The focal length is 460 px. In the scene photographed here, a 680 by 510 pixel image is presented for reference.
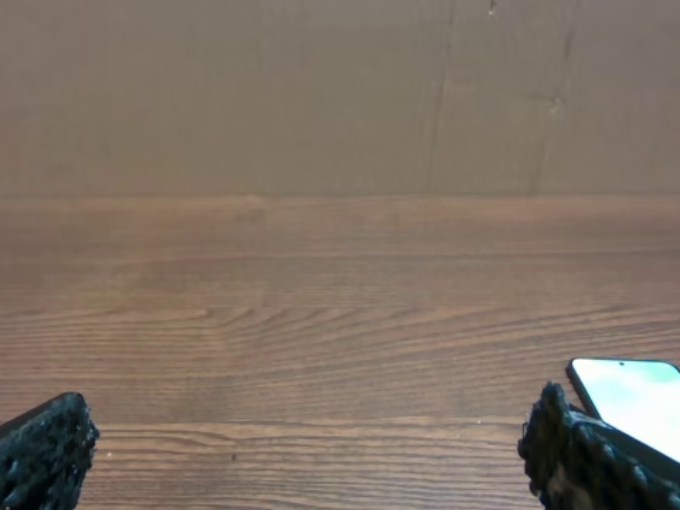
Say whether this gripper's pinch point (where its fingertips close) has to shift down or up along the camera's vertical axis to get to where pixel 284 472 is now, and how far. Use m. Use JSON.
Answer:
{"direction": "down", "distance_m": 0.093}

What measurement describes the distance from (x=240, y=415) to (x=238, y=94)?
0.398m

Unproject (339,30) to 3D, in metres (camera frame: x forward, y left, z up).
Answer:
(0.528, 0.001, 0.258)

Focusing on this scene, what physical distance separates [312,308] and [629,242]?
37.0 cm

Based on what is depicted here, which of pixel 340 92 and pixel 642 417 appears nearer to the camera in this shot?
pixel 642 417

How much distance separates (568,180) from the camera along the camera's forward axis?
0.638 m

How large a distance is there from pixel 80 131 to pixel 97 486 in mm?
461

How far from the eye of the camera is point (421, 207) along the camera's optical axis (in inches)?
23.22

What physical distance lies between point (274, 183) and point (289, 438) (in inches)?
15.41

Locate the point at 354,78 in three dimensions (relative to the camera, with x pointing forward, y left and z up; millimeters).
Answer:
(554, -17, 212)

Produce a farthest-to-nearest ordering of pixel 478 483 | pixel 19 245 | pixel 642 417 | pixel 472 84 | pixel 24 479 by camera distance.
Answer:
pixel 472 84 → pixel 19 245 → pixel 642 417 → pixel 478 483 → pixel 24 479

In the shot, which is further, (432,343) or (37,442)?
(432,343)

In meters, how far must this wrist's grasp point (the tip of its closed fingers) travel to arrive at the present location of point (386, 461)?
0.204

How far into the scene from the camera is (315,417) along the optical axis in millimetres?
301

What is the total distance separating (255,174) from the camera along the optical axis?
1.982 ft

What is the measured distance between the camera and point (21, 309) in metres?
0.390

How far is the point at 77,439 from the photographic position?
8.7 centimetres

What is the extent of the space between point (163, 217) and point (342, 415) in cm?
36.2

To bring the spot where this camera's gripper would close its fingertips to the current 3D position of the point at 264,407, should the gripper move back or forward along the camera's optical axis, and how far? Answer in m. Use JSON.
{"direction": "forward", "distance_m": 0.211}

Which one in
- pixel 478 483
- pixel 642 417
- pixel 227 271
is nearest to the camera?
pixel 478 483

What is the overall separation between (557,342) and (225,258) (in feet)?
1.029

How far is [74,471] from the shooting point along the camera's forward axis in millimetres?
87

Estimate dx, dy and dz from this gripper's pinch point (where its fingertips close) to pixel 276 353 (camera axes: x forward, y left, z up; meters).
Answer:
(0.257, 0.043, -0.042)

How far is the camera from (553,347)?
1.204ft

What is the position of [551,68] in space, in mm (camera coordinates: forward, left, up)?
(566, -255, 225)

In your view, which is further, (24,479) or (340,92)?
(340,92)

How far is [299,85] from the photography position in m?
0.554
